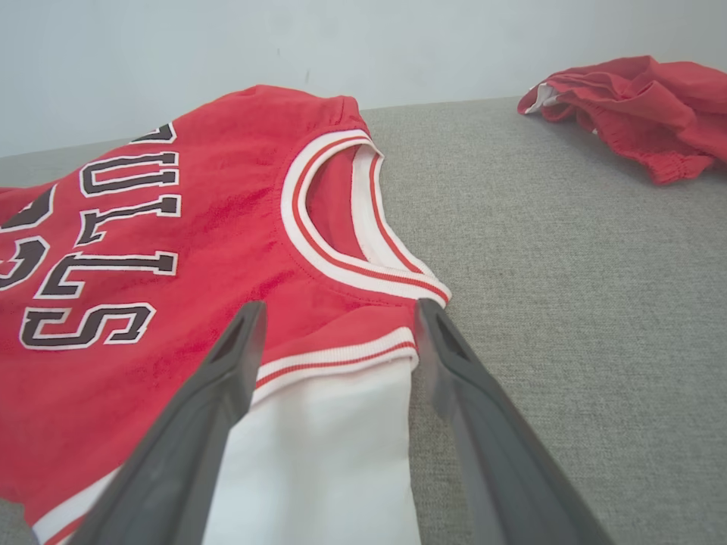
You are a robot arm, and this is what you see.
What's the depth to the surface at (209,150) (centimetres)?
23.0
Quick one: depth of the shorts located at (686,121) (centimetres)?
21.7
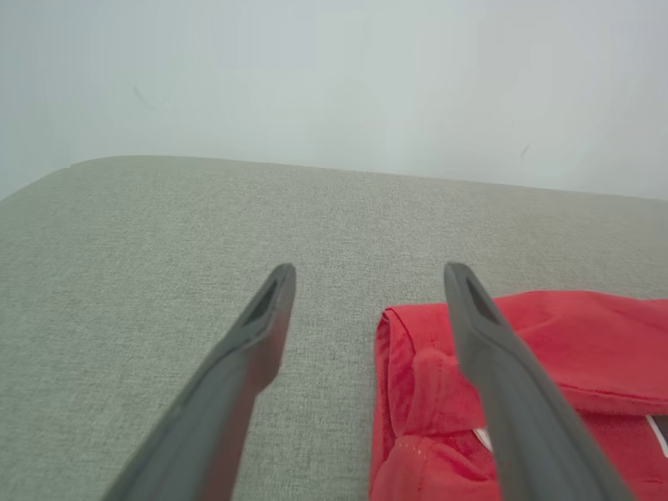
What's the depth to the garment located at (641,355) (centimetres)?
19.6
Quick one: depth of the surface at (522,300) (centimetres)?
22.5
